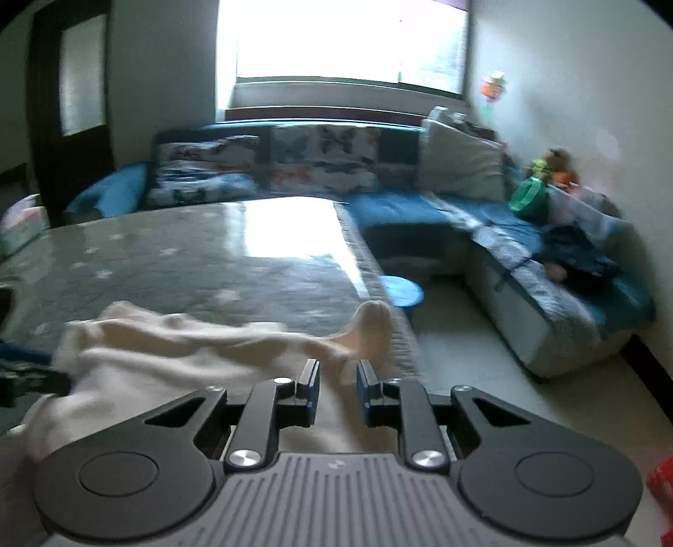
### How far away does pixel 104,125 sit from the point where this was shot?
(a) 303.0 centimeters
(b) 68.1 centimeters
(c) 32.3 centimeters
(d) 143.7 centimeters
(d)

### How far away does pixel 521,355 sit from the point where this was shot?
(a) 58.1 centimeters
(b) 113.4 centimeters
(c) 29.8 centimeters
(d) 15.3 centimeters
(b)

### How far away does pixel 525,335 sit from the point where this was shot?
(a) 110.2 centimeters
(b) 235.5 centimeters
(a)

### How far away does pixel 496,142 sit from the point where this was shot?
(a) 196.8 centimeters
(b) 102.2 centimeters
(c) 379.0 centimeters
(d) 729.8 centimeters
(a)

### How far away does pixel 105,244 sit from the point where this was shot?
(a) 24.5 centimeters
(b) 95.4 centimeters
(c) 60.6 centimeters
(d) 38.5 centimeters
(d)

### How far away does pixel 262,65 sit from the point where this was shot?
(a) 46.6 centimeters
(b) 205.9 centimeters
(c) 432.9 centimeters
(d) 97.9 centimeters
(b)

